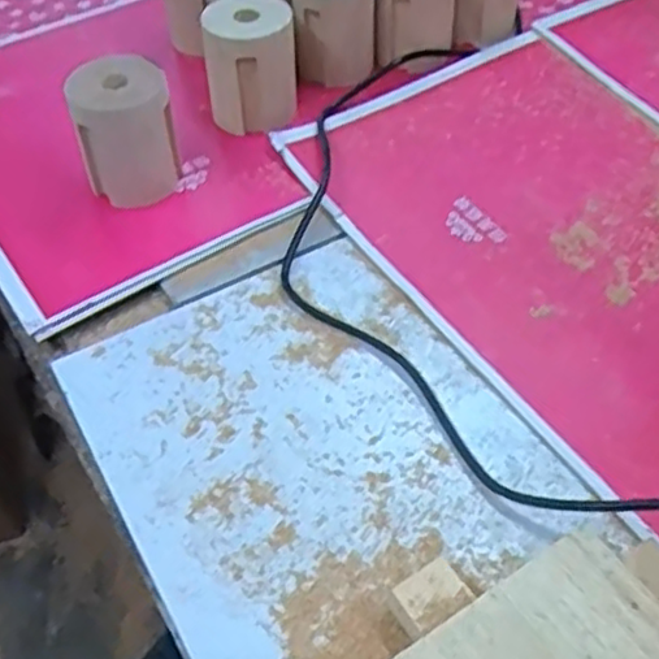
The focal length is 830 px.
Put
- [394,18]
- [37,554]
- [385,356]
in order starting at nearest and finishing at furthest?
[385,356] → [394,18] → [37,554]

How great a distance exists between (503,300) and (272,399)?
19.1 cm

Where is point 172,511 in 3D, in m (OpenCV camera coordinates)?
(-0.098, 0.113, 0.519)

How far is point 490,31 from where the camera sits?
2.699ft

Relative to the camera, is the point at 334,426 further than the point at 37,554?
No

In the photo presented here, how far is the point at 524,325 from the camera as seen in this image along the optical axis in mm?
612

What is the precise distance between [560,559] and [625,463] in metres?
0.114

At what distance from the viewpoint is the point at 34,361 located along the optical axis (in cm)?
65.1

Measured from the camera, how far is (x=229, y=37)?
26.82 inches

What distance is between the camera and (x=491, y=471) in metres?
0.533

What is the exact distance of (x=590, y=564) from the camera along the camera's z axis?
0.458 metres

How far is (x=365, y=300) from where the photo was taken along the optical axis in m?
0.629

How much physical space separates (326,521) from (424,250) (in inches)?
9.80

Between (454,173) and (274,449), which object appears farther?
(454,173)

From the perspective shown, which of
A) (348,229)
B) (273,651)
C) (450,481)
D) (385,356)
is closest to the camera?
(273,651)

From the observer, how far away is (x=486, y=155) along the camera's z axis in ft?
2.409

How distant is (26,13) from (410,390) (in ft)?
2.155

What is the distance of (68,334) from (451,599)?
0.341 meters

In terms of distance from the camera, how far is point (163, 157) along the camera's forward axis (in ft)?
2.225

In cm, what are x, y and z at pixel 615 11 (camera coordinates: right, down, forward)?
(30.3, -33.8, 87.2)

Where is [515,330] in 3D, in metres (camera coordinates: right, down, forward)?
(0.136, 0.001, 0.608)

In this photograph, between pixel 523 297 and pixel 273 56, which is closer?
pixel 523 297

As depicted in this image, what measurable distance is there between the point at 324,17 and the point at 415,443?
0.423 m
